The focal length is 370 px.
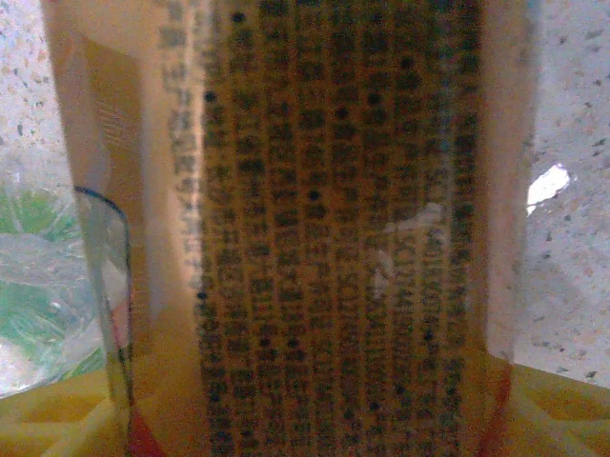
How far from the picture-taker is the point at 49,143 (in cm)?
11.4

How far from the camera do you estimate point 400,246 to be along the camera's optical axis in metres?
0.056

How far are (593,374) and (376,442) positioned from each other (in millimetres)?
76

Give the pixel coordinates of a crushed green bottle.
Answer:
(37, 276)

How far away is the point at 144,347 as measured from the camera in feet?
0.195

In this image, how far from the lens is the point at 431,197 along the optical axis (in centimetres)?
5.5

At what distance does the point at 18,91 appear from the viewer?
0.111 meters

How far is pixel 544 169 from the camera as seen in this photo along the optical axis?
85 mm

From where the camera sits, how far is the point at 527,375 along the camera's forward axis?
0.245 ft

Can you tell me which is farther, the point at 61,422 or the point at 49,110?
the point at 49,110

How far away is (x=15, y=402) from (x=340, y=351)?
0.195 ft

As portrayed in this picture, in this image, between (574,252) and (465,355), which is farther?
(574,252)

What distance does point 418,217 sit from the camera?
2.18 inches

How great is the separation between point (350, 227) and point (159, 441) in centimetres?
4.7

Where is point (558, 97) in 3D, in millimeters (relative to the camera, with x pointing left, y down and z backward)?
(-54, -29, -80)

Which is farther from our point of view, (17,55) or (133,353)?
(17,55)

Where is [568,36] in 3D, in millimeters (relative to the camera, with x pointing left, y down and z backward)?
(-54, -40, -76)

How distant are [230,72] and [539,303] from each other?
0.306ft
